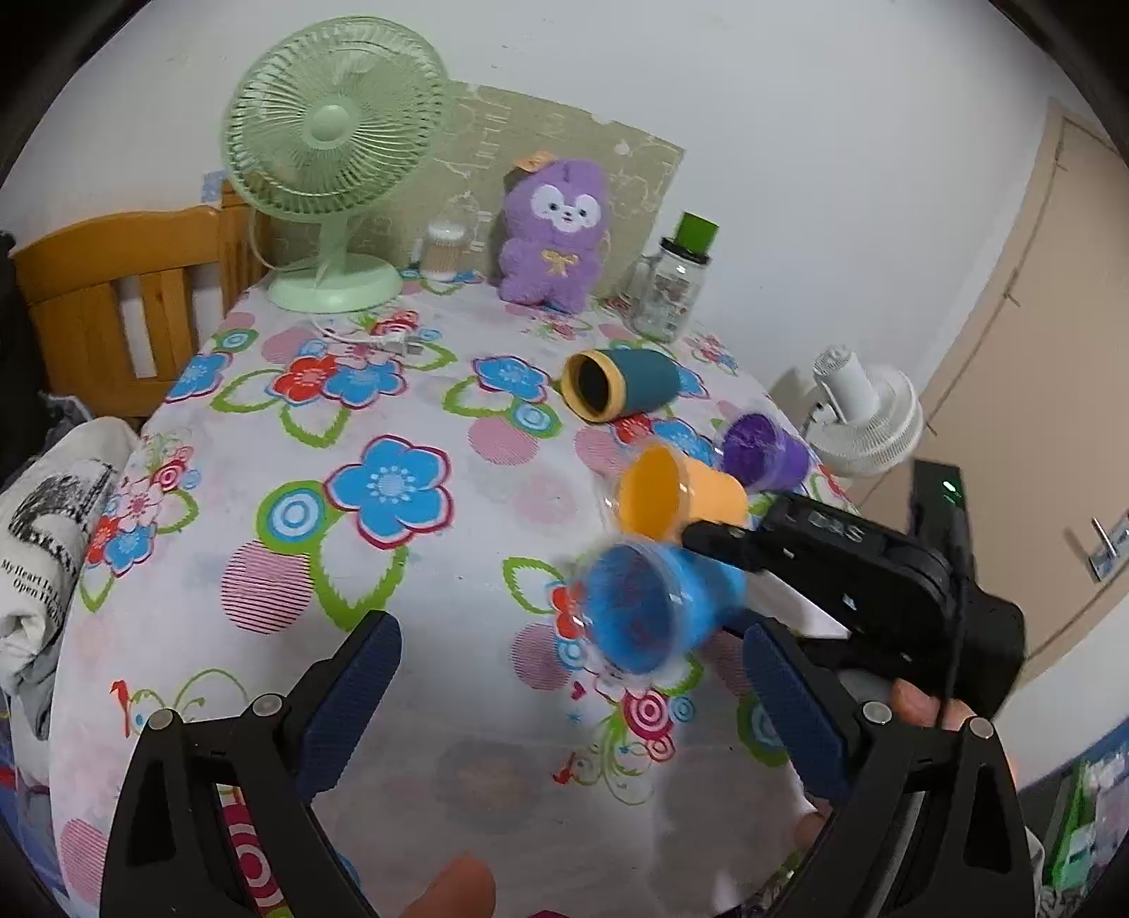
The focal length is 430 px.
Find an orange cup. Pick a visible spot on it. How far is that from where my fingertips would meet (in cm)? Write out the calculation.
Where the fingertips would meet: pixel (566, 604), depth ≈ 13.1 cm
Orange cup: pixel (670, 498), depth ≈ 26.6 cm
Ahead = object depth - fingertip depth = 26.6 - 13.1 = 13.5 cm
Right of the fingertips ≈ 6.5 cm
Down from the fingertips ≈ -3.1 cm
Distance = sqrt(ahead^2 + right^2 + down^2) = sqrt(13.5^2 + 6.5^2 + (-3.1)^2) = 15.3 cm
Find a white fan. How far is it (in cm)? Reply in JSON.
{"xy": [868, 416], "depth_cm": 72.4}
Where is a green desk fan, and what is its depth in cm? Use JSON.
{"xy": [331, 155], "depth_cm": 25.0}
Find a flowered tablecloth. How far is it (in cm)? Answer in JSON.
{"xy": [437, 565], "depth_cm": 23.6}
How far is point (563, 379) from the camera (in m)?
0.39
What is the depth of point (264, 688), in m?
0.15
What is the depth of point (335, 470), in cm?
25.8
